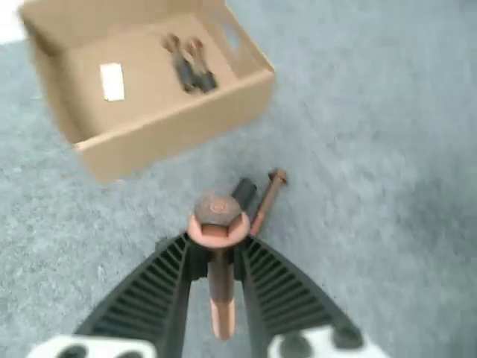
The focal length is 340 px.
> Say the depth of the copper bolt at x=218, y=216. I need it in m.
Depth: 0.103 metres.
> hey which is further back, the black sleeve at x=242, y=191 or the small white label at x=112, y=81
The small white label is further away.
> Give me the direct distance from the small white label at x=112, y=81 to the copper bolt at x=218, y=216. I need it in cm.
Roughly 32.2 centimetres.
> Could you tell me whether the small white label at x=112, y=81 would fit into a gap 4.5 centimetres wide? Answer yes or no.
Yes
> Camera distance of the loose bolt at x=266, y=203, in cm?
Maybe 31.8 centimetres.
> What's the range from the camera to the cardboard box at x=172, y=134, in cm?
Depth: 30.8 centimetres.
